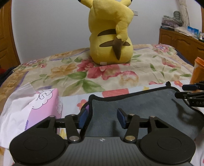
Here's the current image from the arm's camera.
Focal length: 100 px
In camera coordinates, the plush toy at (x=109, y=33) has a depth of thirty-nine centimetres.
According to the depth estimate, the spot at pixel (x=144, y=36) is one hundred thirty-nine centimetres from the camera.
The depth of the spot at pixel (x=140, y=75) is thirty-seven centimetres.
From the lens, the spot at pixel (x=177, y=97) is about twenty-one centimetres away.
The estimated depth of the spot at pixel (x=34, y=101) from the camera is fifteen centimetres.
